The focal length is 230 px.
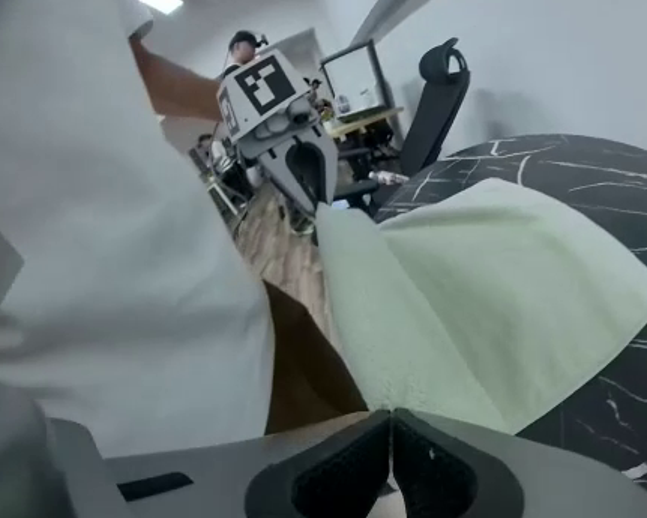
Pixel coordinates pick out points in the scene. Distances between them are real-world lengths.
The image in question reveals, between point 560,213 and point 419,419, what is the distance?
315 millimetres

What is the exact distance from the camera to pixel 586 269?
12.9 cm

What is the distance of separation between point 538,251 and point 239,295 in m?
0.306

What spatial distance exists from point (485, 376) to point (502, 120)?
3.957 ft

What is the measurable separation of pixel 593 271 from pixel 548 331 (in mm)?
97

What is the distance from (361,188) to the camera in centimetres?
81.0

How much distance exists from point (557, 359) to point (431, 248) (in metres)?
0.183

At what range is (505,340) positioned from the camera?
13.5 cm

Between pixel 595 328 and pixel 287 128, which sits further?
pixel 287 128

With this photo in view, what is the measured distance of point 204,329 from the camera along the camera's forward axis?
16.7 cm

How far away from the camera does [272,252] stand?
7.694 feet

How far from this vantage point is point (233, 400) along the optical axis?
151mm

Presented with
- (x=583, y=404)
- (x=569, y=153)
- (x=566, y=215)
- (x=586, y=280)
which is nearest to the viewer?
(x=583, y=404)

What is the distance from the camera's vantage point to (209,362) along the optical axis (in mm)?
156

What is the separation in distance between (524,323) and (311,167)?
12.23 inches

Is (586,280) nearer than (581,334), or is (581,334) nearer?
(581,334)

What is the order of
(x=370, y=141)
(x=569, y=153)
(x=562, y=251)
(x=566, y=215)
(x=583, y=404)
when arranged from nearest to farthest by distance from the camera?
(x=583, y=404), (x=562, y=251), (x=566, y=215), (x=569, y=153), (x=370, y=141)

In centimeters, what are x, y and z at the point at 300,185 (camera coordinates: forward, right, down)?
(29.4, -3.0, -9.2)

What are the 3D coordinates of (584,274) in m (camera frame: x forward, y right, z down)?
(0.127, 0.247, 0.001)

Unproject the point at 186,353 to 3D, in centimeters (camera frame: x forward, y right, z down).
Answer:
(14.8, -10.0, 6.1)

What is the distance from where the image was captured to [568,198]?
0.206 metres

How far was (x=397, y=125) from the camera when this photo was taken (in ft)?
7.599

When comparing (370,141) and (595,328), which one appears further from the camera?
(370,141)
